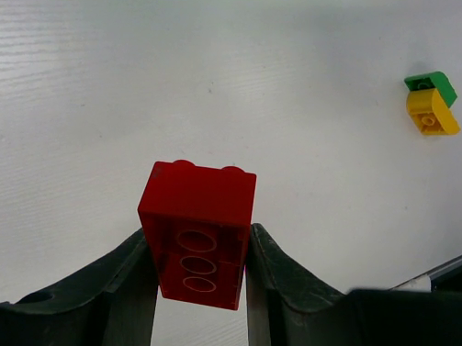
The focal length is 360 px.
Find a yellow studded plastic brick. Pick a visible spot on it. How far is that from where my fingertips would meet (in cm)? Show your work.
Where the fingertips would meet: at (199, 230), depth ≈ 14.9 cm
Yellow studded plastic brick: at (430, 113), depth ≈ 39.1 cm
Forward = object depth - fingertip depth = 39.1 - 14.9 = 24.2 cm
Right of the fingertips ≈ 24.4 cm
Down from the fingertips ≈ -10.1 cm
Total distance = sqrt(forward^2 + right^2 + down^2) = sqrt(24.2^2 + 24.4^2 + (-10.1)^2) = 35.8 cm
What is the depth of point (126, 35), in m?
0.28
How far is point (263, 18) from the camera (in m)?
0.32
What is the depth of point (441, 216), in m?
0.45
